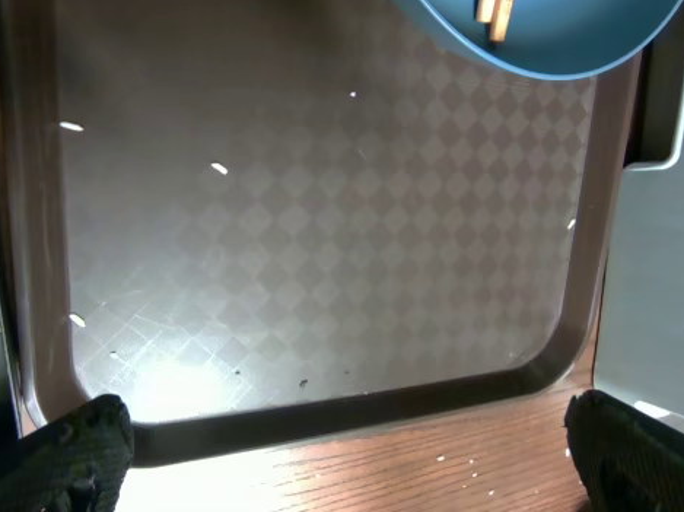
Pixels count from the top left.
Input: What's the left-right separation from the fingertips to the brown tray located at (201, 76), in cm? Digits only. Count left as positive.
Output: 5.7
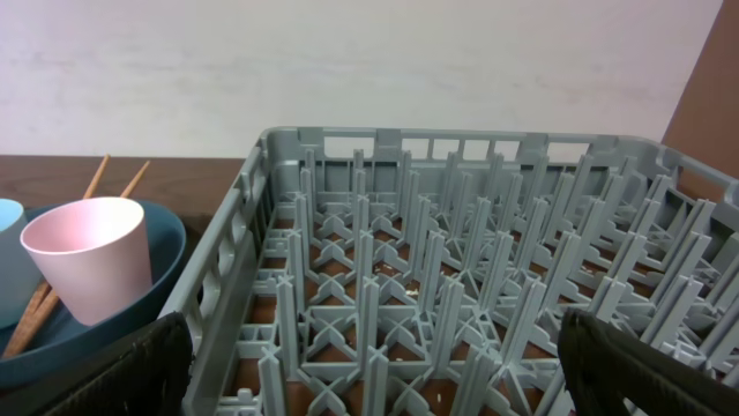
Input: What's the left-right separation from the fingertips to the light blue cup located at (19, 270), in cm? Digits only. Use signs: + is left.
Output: 26.3
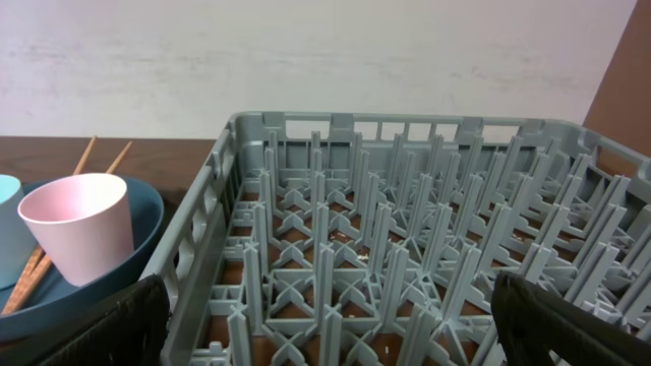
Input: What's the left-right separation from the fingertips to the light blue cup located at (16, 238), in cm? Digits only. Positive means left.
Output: 26.3
